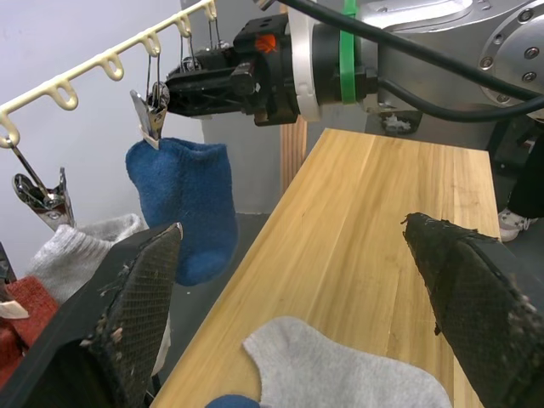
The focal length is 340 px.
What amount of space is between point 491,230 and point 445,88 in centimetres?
32.2

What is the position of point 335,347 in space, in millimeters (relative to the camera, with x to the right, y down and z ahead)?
(60, 130, 306)

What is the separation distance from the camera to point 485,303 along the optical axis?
69mm

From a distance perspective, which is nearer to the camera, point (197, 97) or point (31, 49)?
point (197, 97)

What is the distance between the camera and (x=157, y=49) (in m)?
0.178

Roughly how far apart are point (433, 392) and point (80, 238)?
0.282 meters

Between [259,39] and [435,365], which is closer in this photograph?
[259,39]

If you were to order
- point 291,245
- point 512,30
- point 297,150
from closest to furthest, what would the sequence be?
point 512,30, point 291,245, point 297,150

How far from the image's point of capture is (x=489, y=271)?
0.068 meters

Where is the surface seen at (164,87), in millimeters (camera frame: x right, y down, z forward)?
(-64, -72, 207)

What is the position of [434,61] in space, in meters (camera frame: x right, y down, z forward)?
(0.075, -0.064, 0.152)

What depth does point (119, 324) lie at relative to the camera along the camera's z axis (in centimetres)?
6.3

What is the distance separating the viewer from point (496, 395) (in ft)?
0.218

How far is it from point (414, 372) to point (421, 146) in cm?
40.7

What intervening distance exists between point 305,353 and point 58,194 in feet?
0.808

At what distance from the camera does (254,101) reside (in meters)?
0.191

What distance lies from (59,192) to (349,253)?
320mm

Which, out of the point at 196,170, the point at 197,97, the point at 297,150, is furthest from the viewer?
the point at 297,150

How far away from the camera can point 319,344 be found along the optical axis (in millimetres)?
309

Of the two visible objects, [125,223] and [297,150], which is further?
[297,150]

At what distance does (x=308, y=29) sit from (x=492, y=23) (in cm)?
8.4

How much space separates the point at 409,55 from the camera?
0.168 metres

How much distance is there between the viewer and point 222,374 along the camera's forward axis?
0.965 ft
